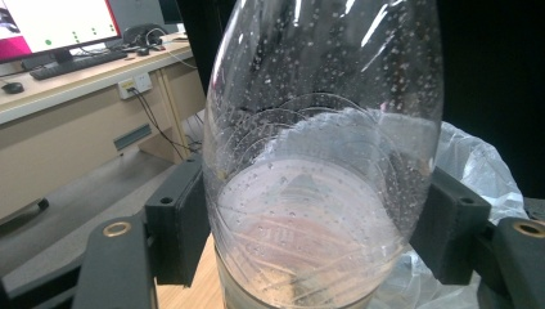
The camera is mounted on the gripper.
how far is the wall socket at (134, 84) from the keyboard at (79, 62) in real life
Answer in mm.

Roughly 323 millimetres in a straight line.

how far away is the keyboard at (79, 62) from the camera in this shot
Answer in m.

Looks like 1.430 metres.

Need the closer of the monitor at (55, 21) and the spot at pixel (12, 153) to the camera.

It looks like the spot at pixel (12, 153) is nearer.

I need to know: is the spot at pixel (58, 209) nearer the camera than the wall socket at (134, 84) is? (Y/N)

N

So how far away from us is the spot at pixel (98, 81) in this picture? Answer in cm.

127.5 centimetres or so.

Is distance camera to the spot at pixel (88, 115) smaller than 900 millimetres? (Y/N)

N

